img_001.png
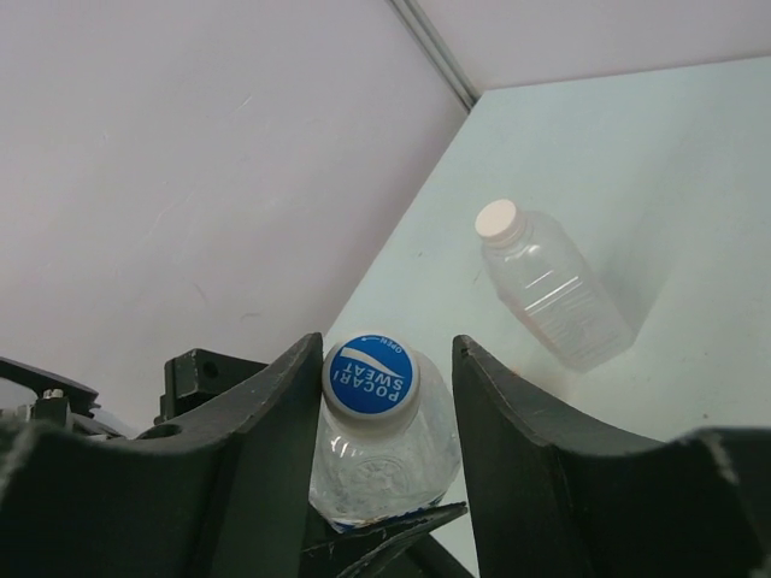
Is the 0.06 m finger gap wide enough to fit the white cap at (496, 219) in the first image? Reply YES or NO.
YES
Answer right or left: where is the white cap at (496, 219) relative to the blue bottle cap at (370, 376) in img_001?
right
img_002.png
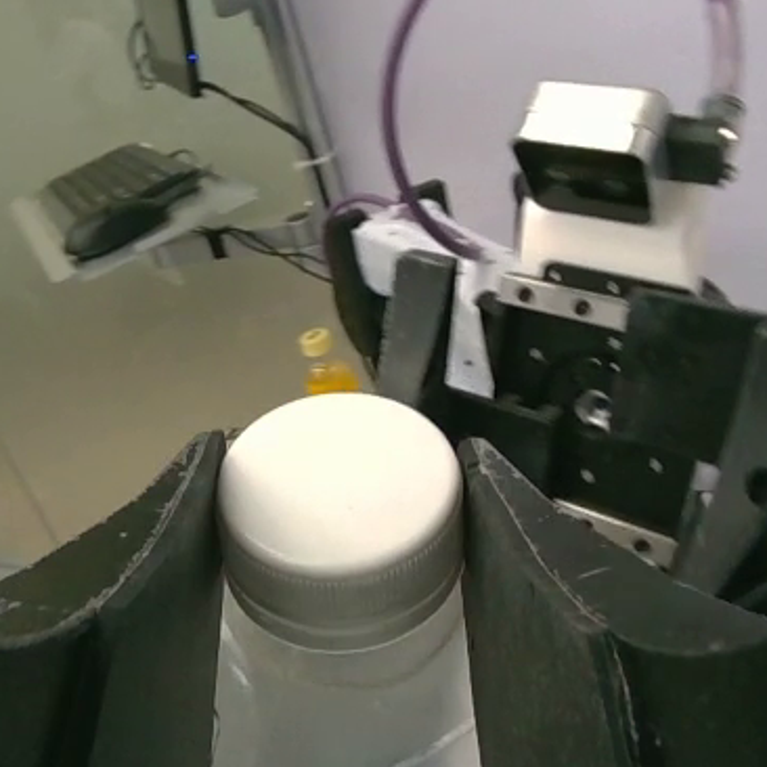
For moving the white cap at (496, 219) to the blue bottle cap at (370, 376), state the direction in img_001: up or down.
down
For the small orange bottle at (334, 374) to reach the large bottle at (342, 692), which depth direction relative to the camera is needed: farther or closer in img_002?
closer
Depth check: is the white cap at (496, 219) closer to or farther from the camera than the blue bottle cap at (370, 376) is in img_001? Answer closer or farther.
farther
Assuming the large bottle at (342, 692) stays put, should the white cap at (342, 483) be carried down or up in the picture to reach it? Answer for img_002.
down
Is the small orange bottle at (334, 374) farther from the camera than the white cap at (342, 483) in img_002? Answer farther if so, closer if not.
farther
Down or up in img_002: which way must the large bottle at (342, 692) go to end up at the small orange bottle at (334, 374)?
up
